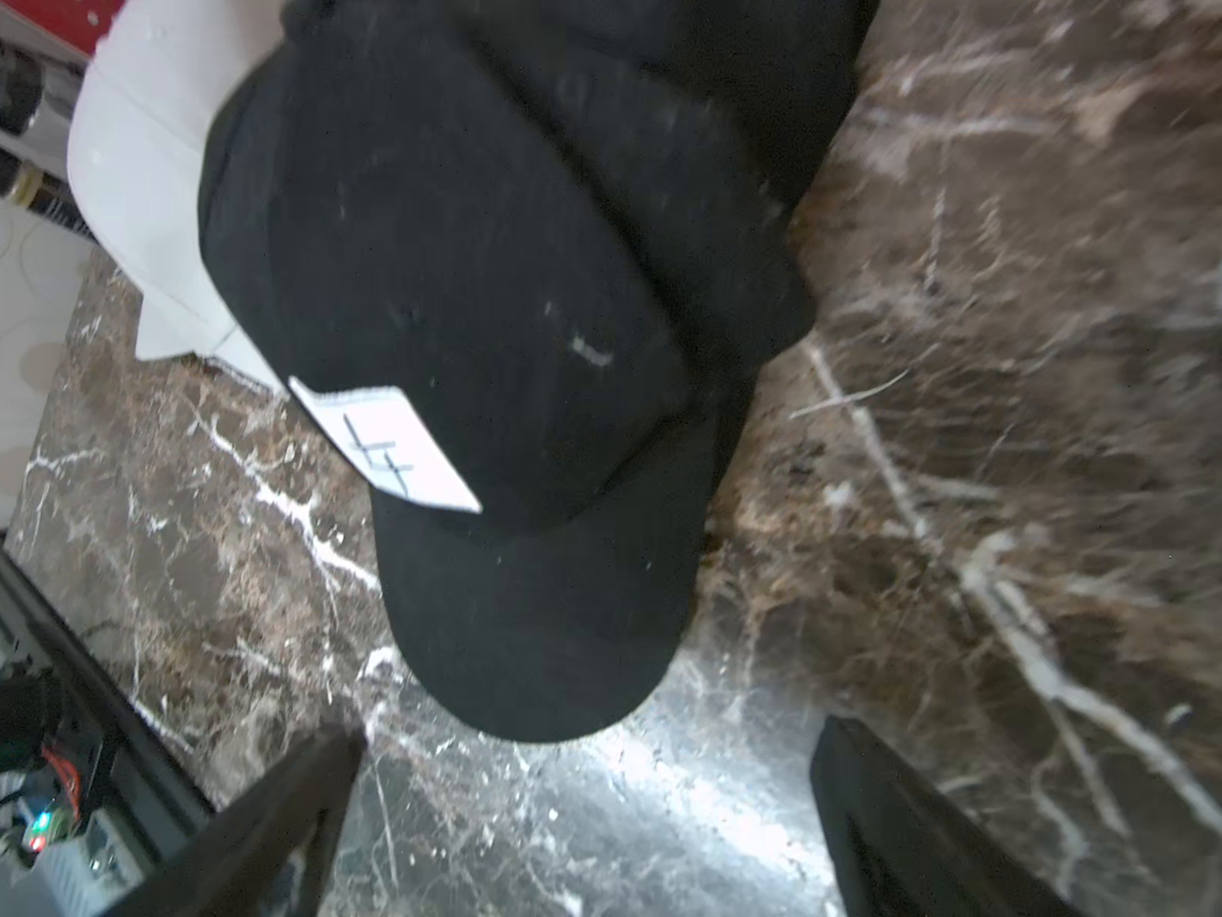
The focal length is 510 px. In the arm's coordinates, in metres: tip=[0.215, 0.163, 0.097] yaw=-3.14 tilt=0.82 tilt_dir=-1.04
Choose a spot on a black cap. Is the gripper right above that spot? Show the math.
Black cap: pixel (491, 224)
Going straight down, the gripper lands at: (717, 672)
Error right in the image ≈ -0.017 m
Error up in the image ≈ 0.098 m
Image right, in the arm's axes = (cos(yaw), sin(yaw)) = (cos(-3.14), sin(-3.14)) = (-1.000, -0.002)
Image up, in the arm's axes = (-sin(yaw), cos(yaw)) = (0.002, -1.000)
Move = error right × image right + error up × image up = -0.017 × (-1.000, -0.002) + 0.098 × (0.002, -1.000) = (0.017, -0.098) m
Goal = tip + move = (0.215, 0.163) + (0.017, -0.098) = (0.232, 0.065) m
Distance to move = √(0.017² + (-0.098)²) = 0.099 m
Lined up (within 0.02 m)? 0.099 ≥ 0.02, so no
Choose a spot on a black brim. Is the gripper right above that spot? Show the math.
Black brim: pixel (537, 625)
Going straight down, the gripper lands at: (717, 672)
Error right in the image ≈ -0.062 m
Error up in the image ≈ 0.012 m
Image right, in the arm's axes = (cos(yaw), sin(yaw)) = (cos(-3.14), sin(-3.14)) = (-1.000, -0.002)
Image up, in the arm's axes = (-sin(yaw), cos(yaw)) = (0.002, -1.000)
Move = error right × image right + error up × image up = -0.062 × (-1.000, -0.002) + 0.012 × (0.002, -1.000) = (0.062, -0.012) m
Goal = tip + move = (0.215, 0.163) + (0.062, -0.012) = (0.277, 0.151) m
Distance to move = √(0.062² + (-0.012)²) = 0.063 m
Lined up (within 0.02 m)? 0.063 ≥ 0.02, so no
